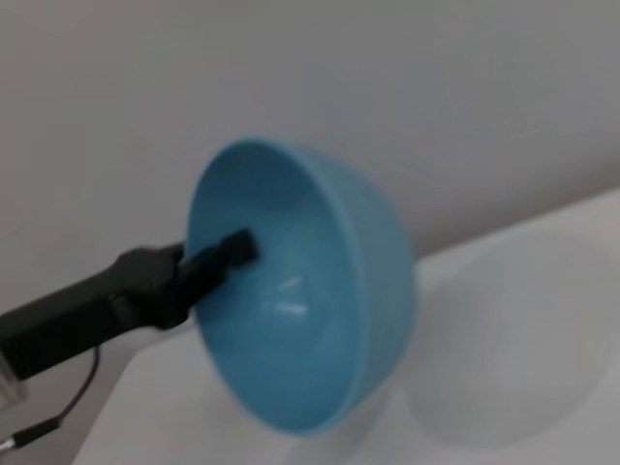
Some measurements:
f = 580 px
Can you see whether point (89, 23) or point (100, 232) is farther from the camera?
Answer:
Point (100, 232).
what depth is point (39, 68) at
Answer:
About 49.3 cm.
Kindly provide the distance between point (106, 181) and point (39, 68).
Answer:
About 12.5 cm.
